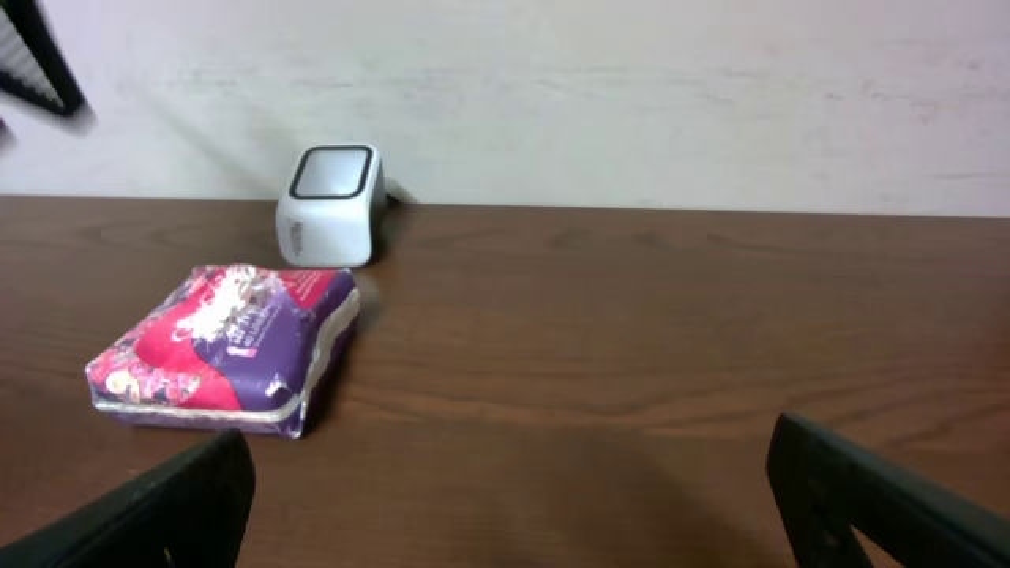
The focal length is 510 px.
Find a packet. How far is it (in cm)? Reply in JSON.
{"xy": [221, 347], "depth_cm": 30.0}
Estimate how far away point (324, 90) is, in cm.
55.5
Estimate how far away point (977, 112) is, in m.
0.50
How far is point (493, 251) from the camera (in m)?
0.52
